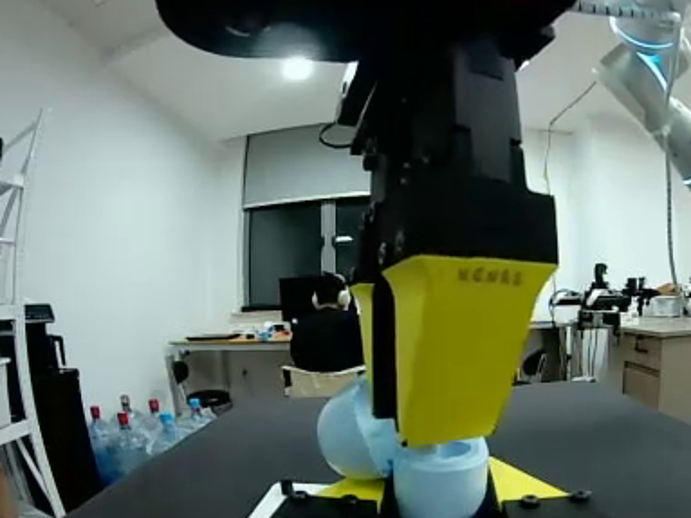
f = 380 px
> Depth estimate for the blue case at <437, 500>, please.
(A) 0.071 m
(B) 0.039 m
A
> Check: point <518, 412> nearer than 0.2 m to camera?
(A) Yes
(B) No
B
